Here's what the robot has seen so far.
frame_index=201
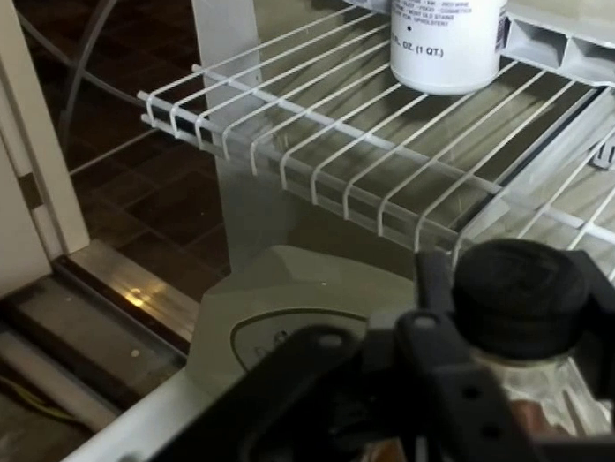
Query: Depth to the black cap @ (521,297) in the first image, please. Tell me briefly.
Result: The depth is 13.7 cm.
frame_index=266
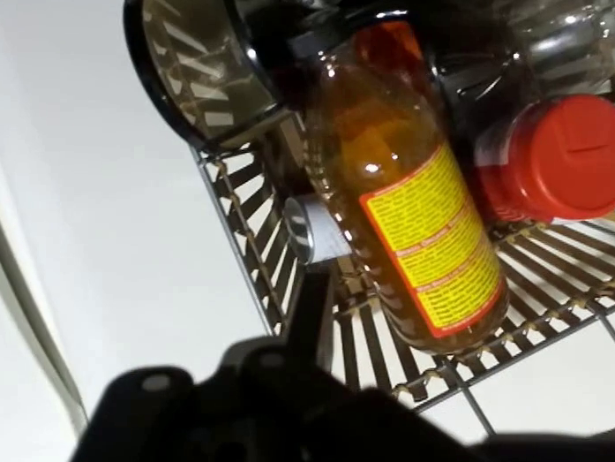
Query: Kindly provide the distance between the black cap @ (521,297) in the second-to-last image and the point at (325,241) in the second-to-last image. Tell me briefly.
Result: ~83.6 cm
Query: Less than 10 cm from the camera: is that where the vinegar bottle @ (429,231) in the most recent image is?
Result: no
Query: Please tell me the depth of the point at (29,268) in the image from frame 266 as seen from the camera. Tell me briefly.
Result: 43.0 cm, roughly.
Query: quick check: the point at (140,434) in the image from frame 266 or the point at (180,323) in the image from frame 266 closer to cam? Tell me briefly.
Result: The point at (140,434) in the image from frame 266 sits closer.
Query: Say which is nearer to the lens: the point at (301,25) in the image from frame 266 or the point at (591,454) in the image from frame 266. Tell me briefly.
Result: The point at (591,454) in the image from frame 266 is the nearer one.
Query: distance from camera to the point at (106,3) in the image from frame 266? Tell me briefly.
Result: 41.1 cm or so.
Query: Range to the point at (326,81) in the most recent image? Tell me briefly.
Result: Looks like 30.3 cm.
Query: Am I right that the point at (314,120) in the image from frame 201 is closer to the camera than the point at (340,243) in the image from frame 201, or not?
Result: yes
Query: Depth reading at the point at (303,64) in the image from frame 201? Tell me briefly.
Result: I'd say 50.4 cm.
